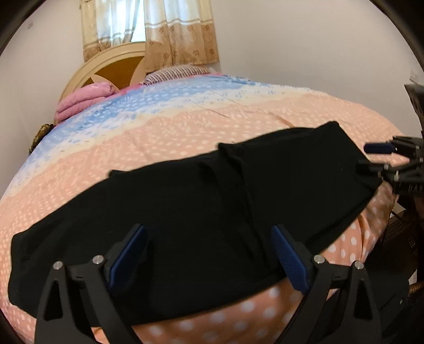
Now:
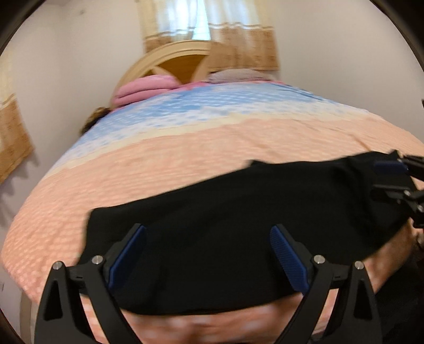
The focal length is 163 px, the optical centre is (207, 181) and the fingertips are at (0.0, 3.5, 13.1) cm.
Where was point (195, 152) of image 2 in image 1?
[91, 166]
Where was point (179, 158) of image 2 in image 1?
[77, 175]
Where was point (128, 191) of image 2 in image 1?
[39, 214]
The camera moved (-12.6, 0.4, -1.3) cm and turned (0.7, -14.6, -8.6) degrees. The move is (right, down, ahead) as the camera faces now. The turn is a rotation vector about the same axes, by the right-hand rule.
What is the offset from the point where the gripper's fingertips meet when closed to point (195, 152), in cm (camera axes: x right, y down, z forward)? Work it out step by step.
In image 1: (91, 166)
Lens distortion: too large to triangulate
Depth ≈ 32.1 cm
Right of the camera ≈ -2.3 cm
Down from the camera ≈ -5.9 cm
Offset = (right, down, depth) − fingertips = (-2.3, -5.9, 32.1) − (0.0, 3.5, 13.1) = (-2.3, -9.4, 19.0) cm
Would the fingertips close on that exact spot? no
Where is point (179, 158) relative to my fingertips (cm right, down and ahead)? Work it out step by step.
In image 1: (77, 175)
Lens distortion: too large to triangulate
Depth ≈ 31.2 cm
Right of the camera ≈ -5.5 cm
Down from the camera ≈ -4.5 cm
Offset = (right, down, depth) − fingertips = (-5.5, -4.5, 31.2) − (0.0, 3.5, 13.1) = (-5.5, -8.0, 18.1) cm
Would the fingertips close on that exact spot? no
